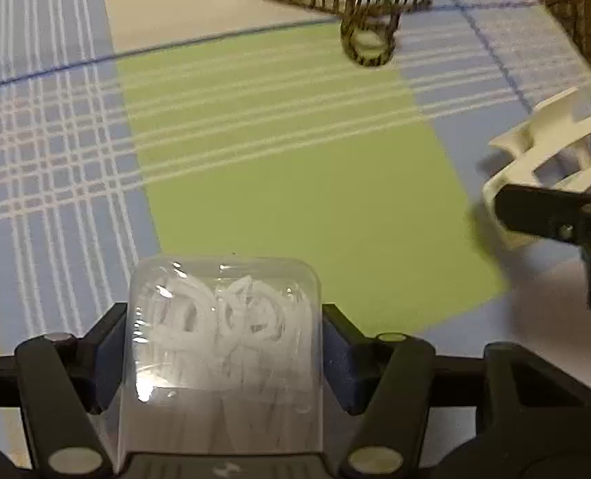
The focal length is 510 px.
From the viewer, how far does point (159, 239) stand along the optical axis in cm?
20.7

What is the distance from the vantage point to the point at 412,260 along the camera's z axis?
0.23 metres

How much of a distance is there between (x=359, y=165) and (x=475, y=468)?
0.19 metres

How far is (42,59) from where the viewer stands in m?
0.23

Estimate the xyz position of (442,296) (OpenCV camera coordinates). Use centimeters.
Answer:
(6.7, 2.6, 22.5)

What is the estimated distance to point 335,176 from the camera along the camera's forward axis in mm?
236

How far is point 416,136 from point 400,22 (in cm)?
8.3

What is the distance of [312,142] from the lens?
240mm

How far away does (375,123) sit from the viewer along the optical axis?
25.2 cm

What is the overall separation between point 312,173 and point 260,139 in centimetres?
2.9

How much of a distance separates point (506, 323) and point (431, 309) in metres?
0.04

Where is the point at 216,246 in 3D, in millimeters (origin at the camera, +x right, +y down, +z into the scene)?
(-33, 3, 212)

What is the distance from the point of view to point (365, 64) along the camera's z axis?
265 mm

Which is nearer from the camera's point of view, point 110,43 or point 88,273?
point 88,273

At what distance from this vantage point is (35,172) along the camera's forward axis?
0.21 metres

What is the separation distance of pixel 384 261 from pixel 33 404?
0.575 ft

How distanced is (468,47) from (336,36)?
9.0cm

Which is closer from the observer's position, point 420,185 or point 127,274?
point 127,274

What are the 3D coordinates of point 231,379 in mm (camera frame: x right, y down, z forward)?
(-15, 34, 121)

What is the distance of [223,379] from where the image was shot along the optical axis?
0.396ft
